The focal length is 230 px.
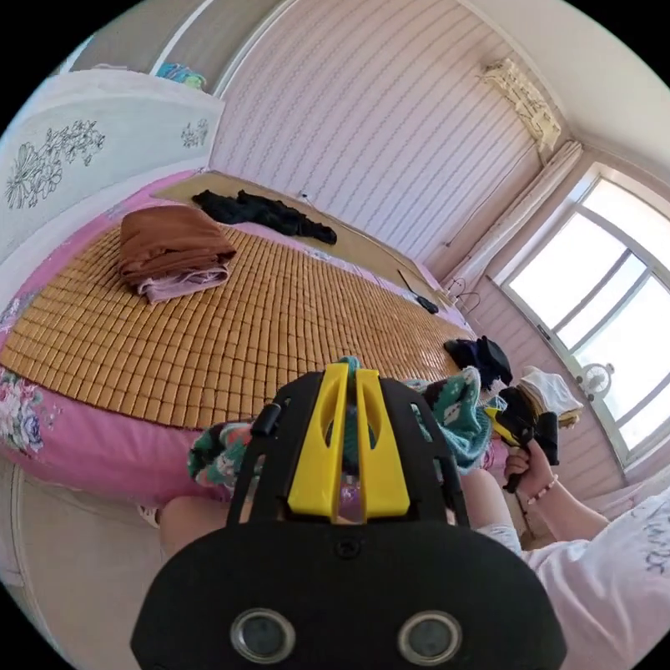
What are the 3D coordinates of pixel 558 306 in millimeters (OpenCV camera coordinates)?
(2095, -346, 1575)

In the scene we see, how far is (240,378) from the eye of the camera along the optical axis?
0.445m

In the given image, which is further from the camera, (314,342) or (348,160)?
(348,160)

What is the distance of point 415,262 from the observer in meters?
2.229

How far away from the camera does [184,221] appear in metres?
0.556

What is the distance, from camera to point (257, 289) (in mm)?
683

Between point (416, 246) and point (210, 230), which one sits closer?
point (210, 230)

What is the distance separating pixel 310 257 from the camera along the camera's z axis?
104.3 centimetres

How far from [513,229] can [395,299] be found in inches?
73.31

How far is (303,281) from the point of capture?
0.847 m

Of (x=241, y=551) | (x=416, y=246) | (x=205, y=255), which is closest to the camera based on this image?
(x=241, y=551)

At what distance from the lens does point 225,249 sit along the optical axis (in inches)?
21.96

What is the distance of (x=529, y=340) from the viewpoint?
165.7 centimetres

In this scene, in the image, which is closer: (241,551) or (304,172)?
(241,551)

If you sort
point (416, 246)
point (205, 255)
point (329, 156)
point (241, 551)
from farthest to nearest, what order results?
point (416, 246)
point (329, 156)
point (205, 255)
point (241, 551)

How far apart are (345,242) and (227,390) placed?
4.371 ft

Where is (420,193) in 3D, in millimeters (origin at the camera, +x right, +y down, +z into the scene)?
(729, -1294, 1832)

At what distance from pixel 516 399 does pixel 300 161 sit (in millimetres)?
2087

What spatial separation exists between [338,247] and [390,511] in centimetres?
142.3

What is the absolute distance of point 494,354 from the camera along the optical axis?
39.14 inches

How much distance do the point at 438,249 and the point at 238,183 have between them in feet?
6.470

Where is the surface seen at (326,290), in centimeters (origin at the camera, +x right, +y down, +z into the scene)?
(-3.3, -16.9, 89.3)

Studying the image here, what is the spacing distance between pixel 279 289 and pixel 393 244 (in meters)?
1.810
